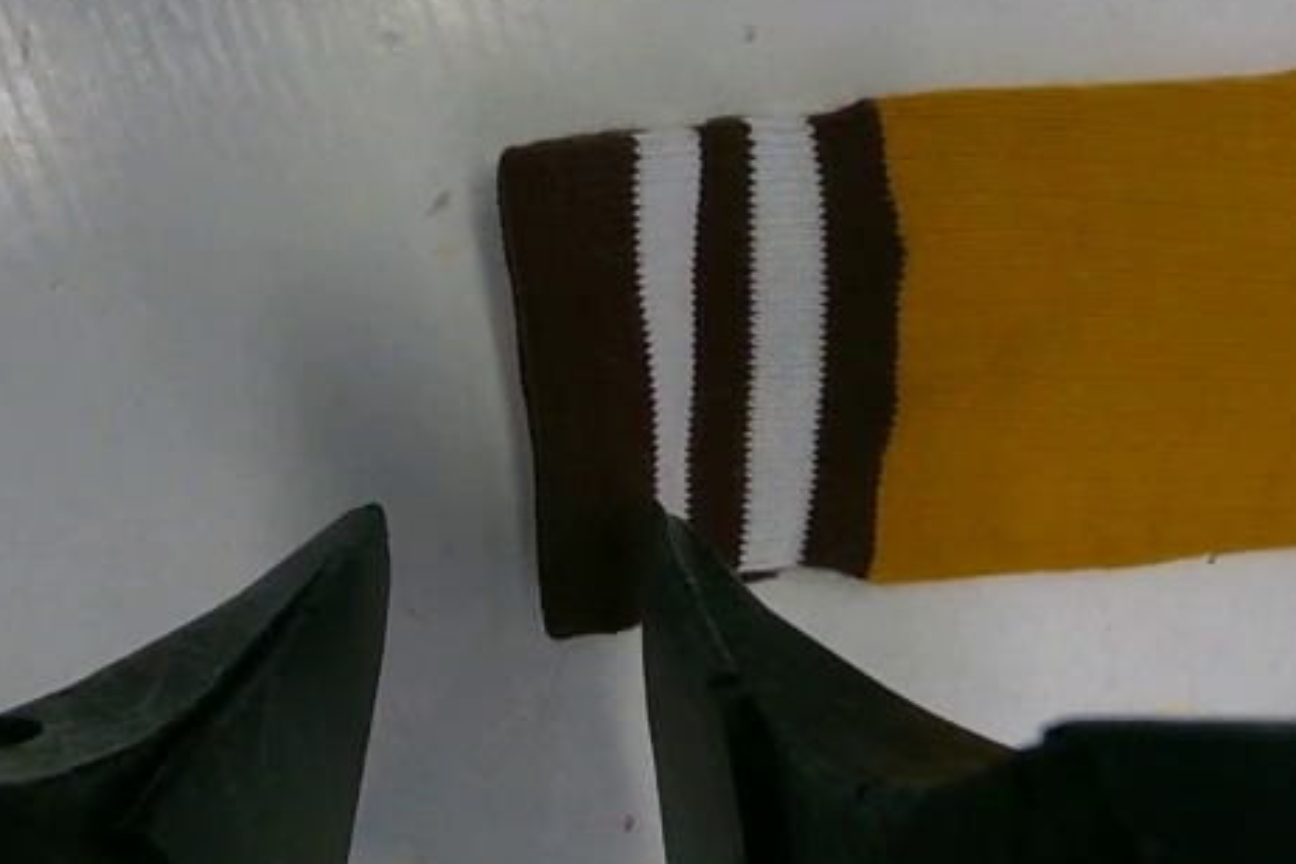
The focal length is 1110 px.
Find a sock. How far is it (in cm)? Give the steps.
Position in the image: (1098, 324)
Opposite edges: (960, 91), (998, 572)
Apparent size = sqrt((998 - 960)^2 + (572 - 91)^2) = 482 px
Real size: about 8.0 cm
Depth = focal length * real size / apparent size = 1110 * 8.0 / 482 = 18.4 cm
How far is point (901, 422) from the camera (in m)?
0.176
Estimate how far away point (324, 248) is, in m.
0.155
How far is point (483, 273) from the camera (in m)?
0.160
